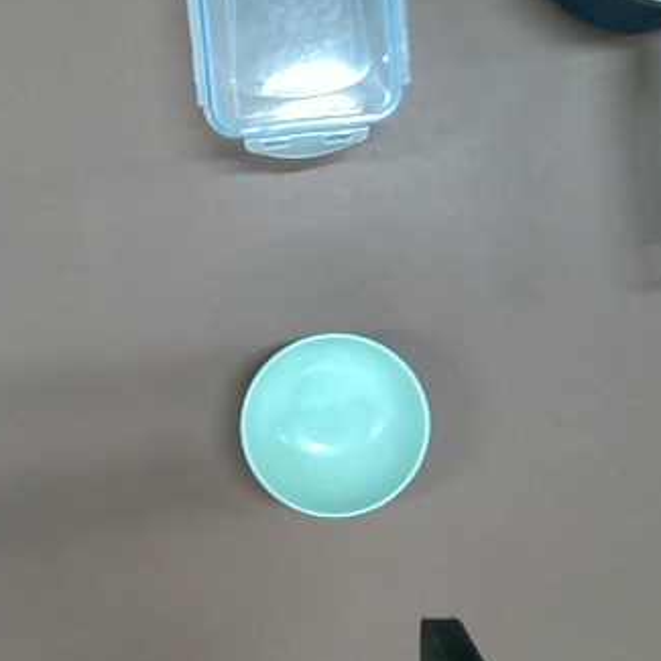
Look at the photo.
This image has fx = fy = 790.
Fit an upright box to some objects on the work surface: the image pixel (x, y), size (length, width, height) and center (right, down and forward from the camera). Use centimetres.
- mint green bowl: [336, 426], [13.6, 13.4, 2.5], [0.2, 7.2, 60.3] cm

